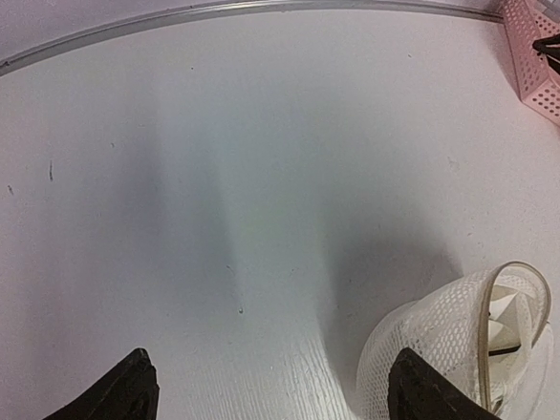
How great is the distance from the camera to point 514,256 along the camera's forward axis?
0.338 m

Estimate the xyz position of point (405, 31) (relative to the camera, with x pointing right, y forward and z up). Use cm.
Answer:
(19.1, 41.8, 26.8)

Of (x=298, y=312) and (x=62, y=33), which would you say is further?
(x=62, y=33)

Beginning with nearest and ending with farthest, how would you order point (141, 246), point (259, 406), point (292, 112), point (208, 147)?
point (259, 406), point (141, 246), point (208, 147), point (292, 112)

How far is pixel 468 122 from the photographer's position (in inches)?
15.10

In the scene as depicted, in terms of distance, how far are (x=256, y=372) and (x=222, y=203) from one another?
0.545ft

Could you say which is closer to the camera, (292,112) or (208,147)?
(208,147)

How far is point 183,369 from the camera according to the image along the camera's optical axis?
27.0 centimetres

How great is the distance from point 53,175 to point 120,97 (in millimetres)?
120

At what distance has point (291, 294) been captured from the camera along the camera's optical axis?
30.1 cm

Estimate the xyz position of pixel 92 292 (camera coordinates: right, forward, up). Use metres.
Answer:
(-0.185, 0.279, -0.082)

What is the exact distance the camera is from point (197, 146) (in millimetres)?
331

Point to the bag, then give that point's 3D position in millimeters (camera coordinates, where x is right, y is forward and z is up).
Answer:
(438,342), at (99, 178, -84)

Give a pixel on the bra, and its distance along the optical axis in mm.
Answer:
[509, 323], 233 mm

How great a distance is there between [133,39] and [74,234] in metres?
0.263

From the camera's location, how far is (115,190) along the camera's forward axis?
309 mm

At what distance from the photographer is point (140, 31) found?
1.211ft

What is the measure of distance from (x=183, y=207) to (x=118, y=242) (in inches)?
2.94

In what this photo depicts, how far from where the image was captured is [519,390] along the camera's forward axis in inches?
11.45
